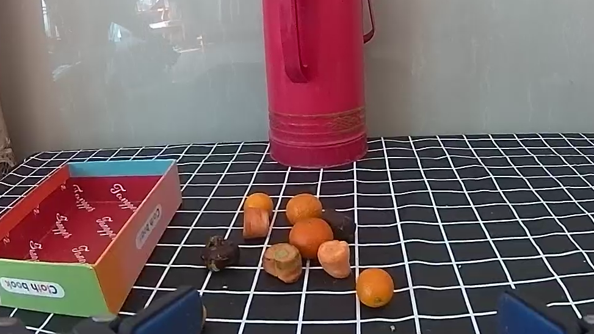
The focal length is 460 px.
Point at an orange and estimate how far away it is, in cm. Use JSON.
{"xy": [374, 286], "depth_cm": 35.1}
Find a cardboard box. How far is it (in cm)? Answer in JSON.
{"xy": [69, 250], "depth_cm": 42.4}
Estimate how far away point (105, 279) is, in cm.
32.6
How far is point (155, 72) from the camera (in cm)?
72.0
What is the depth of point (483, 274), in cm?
39.3
